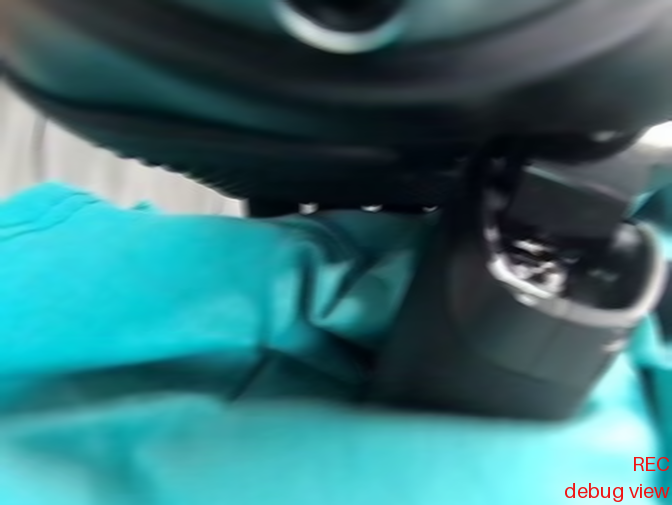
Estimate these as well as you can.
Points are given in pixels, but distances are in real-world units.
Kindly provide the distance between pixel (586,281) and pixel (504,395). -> approximately 0.024 meters
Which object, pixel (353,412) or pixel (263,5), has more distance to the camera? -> pixel (353,412)
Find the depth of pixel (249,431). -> approximately 0.077 meters
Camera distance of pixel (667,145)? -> approximately 0.056 meters
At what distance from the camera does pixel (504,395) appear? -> approximately 0.066 meters
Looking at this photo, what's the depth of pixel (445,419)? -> approximately 0.071 meters
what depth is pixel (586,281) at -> approximately 0.060 meters
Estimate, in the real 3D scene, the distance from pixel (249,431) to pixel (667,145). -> approximately 0.085 meters
